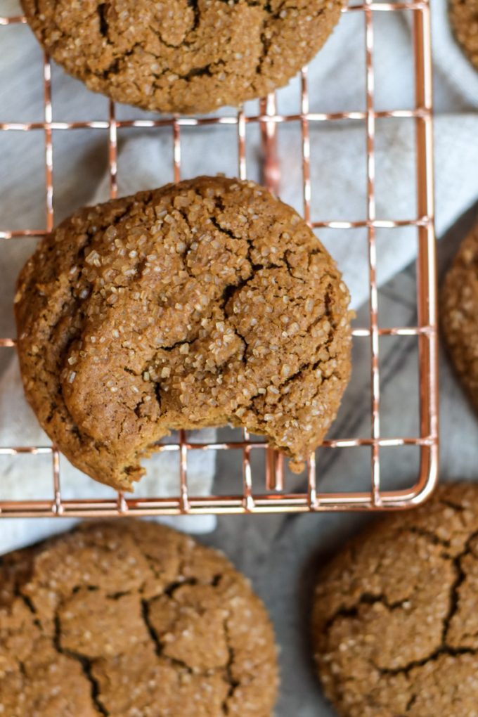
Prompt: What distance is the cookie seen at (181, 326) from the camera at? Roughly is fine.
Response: 28 centimetres

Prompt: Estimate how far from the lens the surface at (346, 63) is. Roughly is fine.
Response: 35 centimetres

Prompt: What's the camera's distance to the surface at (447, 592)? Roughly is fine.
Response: 33 centimetres

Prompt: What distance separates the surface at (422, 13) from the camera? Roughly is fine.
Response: 30 centimetres

